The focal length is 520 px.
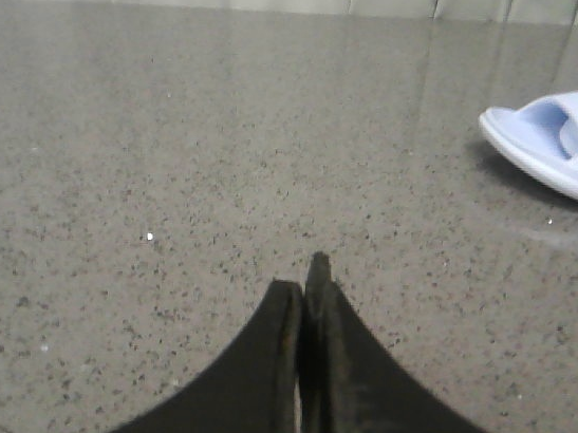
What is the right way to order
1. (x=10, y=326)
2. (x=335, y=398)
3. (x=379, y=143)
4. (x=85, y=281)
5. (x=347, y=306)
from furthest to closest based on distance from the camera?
(x=379, y=143) > (x=85, y=281) > (x=10, y=326) > (x=347, y=306) > (x=335, y=398)

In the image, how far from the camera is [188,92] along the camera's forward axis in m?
0.447

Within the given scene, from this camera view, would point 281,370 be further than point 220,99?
No

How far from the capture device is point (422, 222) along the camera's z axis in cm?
29.5

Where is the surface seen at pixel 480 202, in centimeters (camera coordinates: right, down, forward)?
(11.7, -0.9, 31.4)

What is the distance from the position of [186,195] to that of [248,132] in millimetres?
95

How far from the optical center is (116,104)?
0.423 meters

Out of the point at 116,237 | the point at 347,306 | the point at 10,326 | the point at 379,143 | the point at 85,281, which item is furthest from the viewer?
the point at 379,143

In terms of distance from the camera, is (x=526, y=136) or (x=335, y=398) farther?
(x=526, y=136)

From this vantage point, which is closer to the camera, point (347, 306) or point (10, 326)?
point (347, 306)

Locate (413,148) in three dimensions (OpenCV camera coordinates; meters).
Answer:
(0.090, -0.049, 0.371)

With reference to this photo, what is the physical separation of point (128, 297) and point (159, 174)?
0.111m

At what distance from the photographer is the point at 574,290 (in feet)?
0.823

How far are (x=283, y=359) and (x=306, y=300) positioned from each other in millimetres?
29

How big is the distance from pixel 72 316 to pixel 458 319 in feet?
0.557

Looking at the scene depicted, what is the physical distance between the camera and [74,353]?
21.4 centimetres

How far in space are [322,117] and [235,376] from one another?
1.168 ft

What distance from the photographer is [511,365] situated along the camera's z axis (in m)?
0.212

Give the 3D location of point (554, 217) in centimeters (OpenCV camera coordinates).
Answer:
(15.7, 0.0, 30.3)

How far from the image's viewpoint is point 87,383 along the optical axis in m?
0.202

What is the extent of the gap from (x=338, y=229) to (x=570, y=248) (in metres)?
0.126

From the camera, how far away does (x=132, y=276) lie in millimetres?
252

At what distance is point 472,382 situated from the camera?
20.5 cm
